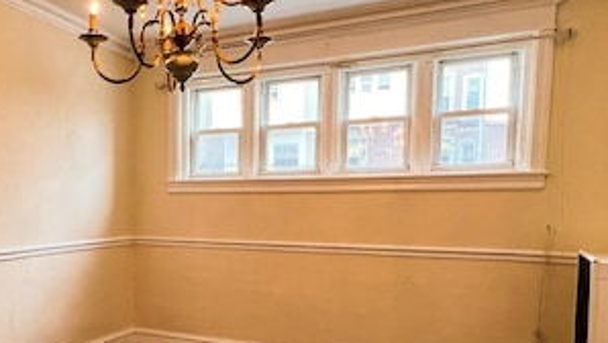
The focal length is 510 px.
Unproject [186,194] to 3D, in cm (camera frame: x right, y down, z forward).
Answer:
(-103, 20, 429)

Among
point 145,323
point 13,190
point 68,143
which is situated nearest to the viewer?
point 13,190

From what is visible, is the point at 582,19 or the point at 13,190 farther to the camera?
the point at 582,19

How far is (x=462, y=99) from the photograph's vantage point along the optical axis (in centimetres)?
392

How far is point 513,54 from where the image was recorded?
389 centimetres

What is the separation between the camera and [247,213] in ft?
13.6

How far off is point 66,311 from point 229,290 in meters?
1.34

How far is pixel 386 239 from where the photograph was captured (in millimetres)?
3867

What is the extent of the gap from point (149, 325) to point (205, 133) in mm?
1779

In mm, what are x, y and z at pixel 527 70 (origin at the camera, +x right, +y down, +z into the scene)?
(1334, -593, 3791)

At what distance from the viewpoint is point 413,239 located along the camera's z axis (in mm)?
3827

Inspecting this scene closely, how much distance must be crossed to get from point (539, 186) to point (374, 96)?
123cm

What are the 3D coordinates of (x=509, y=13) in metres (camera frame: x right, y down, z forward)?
(1.20, -0.94, 3.77)

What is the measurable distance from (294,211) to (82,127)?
1.78 meters

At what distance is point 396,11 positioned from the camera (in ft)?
12.8

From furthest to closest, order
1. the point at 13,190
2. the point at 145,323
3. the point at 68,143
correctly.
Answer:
1. the point at 145,323
2. the point at 68,143
3. the point at 13,190

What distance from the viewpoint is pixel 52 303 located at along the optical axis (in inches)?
131

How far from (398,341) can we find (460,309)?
466mm

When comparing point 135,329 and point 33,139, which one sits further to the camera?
point 135,329

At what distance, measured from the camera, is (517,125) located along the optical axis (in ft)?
12.4

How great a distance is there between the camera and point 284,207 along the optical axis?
408 cm

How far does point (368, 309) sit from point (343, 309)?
6.9 inches

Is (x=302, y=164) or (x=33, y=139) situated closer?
(x=33, y=139)
